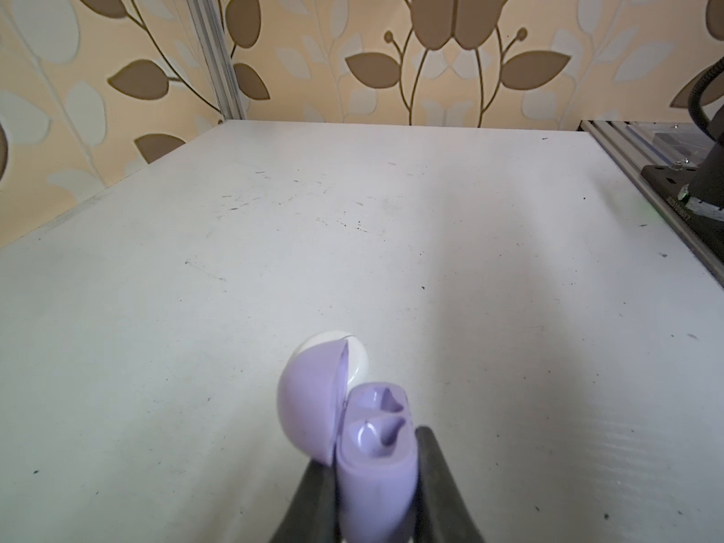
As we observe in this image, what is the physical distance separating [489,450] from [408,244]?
186 millimetres

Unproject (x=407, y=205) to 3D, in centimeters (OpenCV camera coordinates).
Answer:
(5.6, -7.5, 36.4)

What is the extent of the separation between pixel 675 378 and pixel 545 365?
0.262ft

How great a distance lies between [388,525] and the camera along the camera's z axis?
68 millimetres

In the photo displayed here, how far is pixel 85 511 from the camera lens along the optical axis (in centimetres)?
16.6

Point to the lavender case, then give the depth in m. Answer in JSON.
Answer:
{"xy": [377, 474], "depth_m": 0.068}

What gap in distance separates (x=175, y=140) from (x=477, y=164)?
1.795ft

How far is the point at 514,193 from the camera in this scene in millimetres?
366

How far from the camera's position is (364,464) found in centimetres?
7.0

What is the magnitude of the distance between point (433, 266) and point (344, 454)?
0.224 m

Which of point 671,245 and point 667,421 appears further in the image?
point 671,245

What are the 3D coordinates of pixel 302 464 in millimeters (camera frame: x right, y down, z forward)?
(-33, 100, 171)

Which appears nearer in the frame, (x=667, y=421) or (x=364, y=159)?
(x=667, y=421)

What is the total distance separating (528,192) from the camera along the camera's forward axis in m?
0.366

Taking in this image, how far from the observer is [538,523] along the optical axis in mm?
142

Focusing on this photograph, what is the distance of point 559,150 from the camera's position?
449mm

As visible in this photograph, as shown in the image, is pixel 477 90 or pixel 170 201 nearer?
pixel 170 201

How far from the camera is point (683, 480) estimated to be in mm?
148
